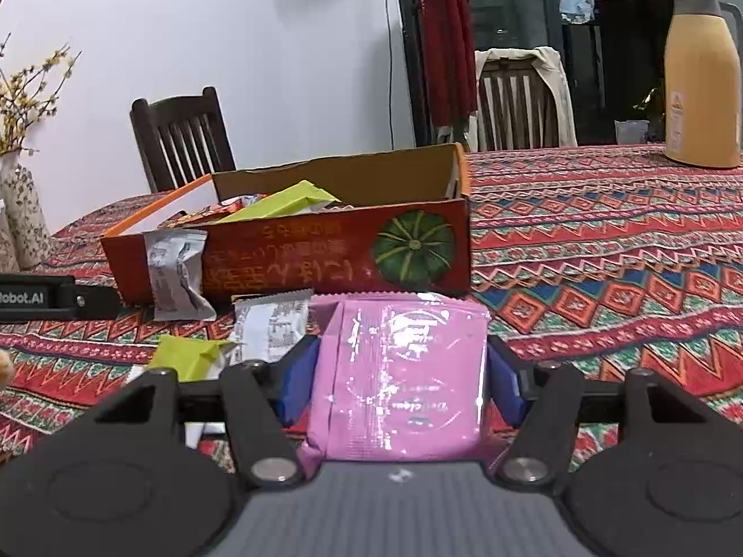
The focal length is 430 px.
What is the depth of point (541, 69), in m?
1.539
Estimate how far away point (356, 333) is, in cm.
12.7
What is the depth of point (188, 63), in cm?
113.4
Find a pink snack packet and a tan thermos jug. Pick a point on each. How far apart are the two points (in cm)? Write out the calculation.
Pink snack packet: pixel (407, 375), depth ≈ 11.8 cm
Tan thermos jug: pixel (700, 99), depth ≈ 51.0 cm
Gap in the image plane ≈ 52.3 cm
Depth gap = 51.0 − 11.8 = 39.2 cm
Total distance = √(gap in the image plane² + depth gap²) = √(52.3² + 39.2²) = 65.4 cm
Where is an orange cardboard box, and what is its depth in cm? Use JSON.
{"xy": [338, 260], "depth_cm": 29.9}
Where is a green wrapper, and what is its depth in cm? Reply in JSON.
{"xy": [189, 355], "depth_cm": 19.9}
